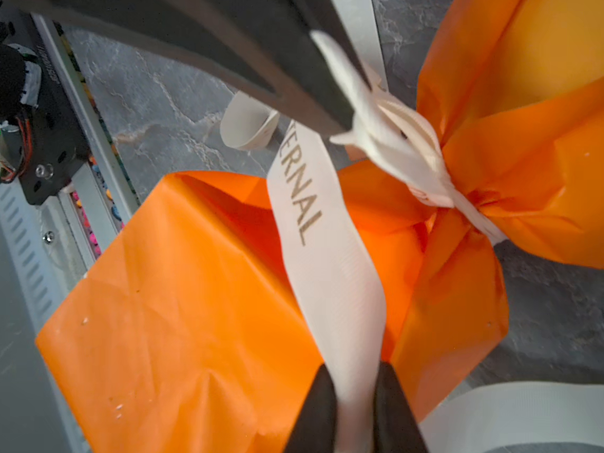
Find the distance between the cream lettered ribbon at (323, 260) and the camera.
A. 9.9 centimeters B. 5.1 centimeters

A

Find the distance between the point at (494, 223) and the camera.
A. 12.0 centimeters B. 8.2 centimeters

A

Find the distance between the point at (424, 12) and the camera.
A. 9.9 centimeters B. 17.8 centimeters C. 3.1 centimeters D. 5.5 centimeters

B

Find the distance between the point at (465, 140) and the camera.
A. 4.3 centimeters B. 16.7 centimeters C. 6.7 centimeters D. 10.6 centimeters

D

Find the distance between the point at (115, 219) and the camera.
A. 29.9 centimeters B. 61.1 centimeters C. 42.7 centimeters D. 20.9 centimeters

A

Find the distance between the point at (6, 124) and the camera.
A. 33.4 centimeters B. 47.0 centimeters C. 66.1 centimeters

A

